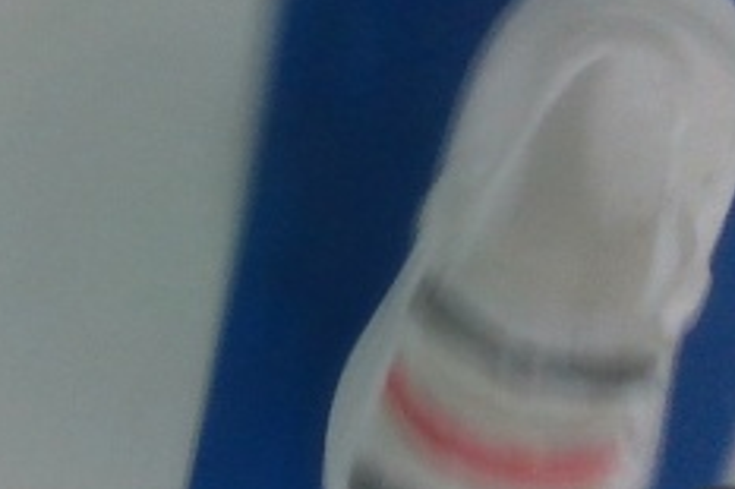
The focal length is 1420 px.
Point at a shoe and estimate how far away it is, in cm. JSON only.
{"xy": [468, 468], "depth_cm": 25.5}
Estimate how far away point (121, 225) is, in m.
0.286
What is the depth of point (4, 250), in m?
0.295
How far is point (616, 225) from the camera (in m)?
0.246
